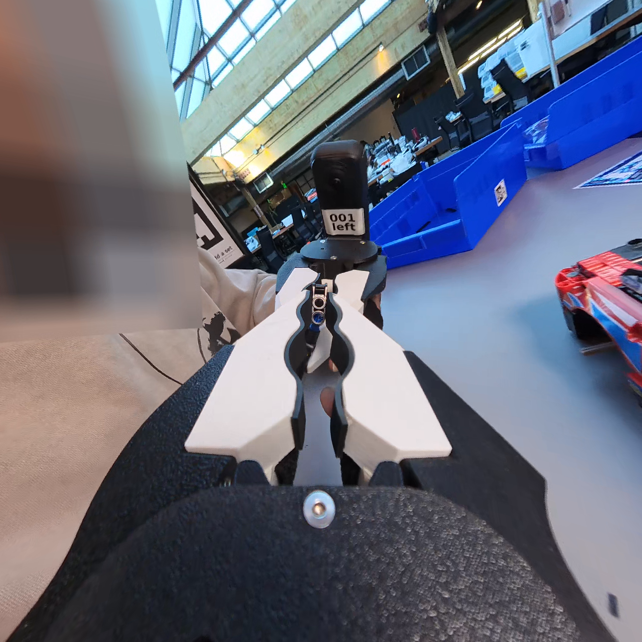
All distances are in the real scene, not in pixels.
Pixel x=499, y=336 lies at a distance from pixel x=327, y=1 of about 583.7 centimeters.
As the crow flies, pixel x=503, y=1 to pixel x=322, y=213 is 810.4 centimeters.
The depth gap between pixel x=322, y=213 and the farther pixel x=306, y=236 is 452.3 centimeters.
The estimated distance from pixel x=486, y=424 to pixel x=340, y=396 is 3.8 centimeters.
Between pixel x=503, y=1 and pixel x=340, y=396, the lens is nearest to pixel x=340, y=396.
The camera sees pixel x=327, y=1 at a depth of 384.9 centimeters.
